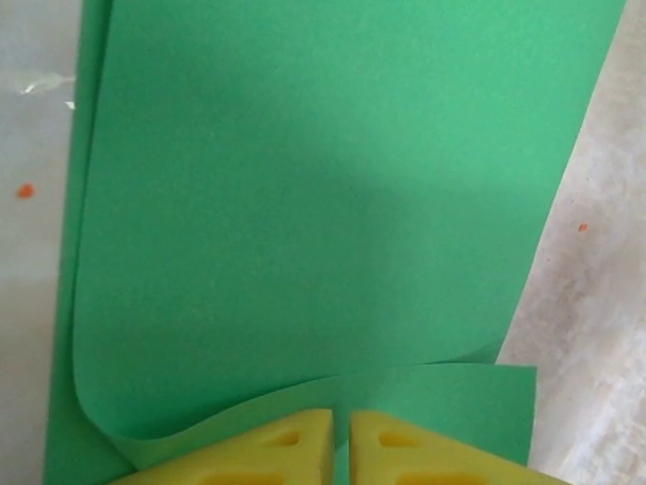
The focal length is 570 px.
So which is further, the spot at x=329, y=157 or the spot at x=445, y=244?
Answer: the spot at x=445, y=244
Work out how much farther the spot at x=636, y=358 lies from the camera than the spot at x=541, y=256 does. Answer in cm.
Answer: approx. 8.9cm
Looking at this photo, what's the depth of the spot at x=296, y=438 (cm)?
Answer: approx. 8.1cm
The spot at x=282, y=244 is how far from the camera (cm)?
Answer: approx. 7.6cm
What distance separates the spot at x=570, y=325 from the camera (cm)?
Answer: approx. 15.7cm
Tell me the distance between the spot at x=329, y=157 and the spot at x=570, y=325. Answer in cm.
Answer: approx. 11.1cm
